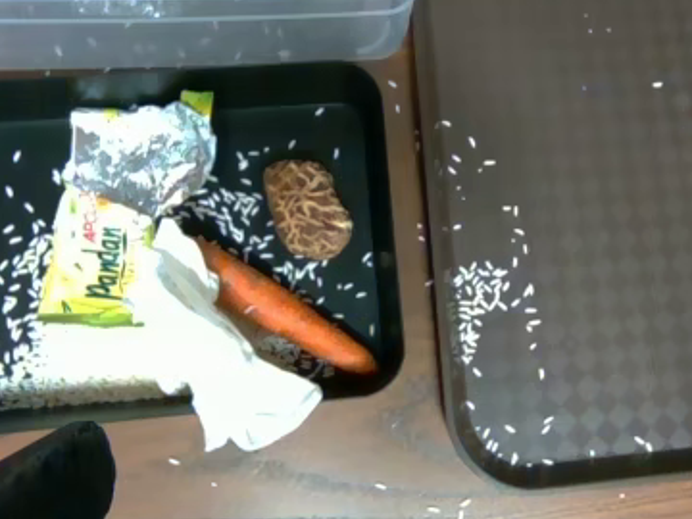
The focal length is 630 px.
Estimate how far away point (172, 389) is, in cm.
34.2
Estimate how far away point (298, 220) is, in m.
0.352
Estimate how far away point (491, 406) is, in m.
0.362
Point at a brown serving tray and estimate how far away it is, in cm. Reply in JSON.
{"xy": [648, 104], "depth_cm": 40.7}
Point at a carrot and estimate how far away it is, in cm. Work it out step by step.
Position in the image: (256, 298)
Edges: (220, 278), (374, 372)
Size in the image = √((374 − 220)² + (372 − 278)²) = 180 px
Physical size ≈ 9.8 cm
Distance = focal length × physical size / size in the image = 630 × 9.8 / 180 = 34.3 cm
